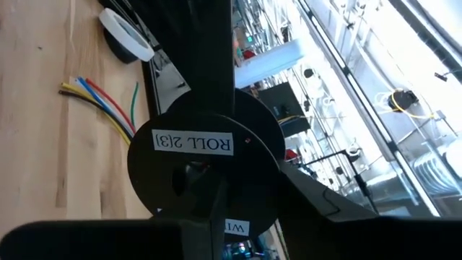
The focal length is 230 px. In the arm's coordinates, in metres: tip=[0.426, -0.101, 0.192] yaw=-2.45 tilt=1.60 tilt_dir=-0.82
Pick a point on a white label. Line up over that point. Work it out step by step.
White label: pixel (193, 142)
Where the gripper would land: (252, 169)
Error right in the image ≈ -0.025 m
Error up in the image ≈ -0.010 m, after correcting for the viewing angle (in raw pixels, the point is above the landing spot)
Image right, in the arm's axes = (cos(yaw), sin(yaw)) = (cos(-2.45), sin(-2.45)) = (-0.770, -0.638)
Image up, in the arm's axes = (-sin(yaw), cos(yaw)) = (0.638, -0.770)
Move = error right * image right + error up * image up = -0.025 * (-0.770, -0.638) + (-0.010) * (0.638, -0.770) = (0.013, 0.024) m
Goal = tip + move = (0.426, -0.101) + (0.013, 0.024) = (0.439, -0.077) m
Distance to move = sqrt(0.013^2 + 0.024^2) = 0.027 m
Lined up before moving (within 0.02 m)? 0.027 >= 0.02, so no
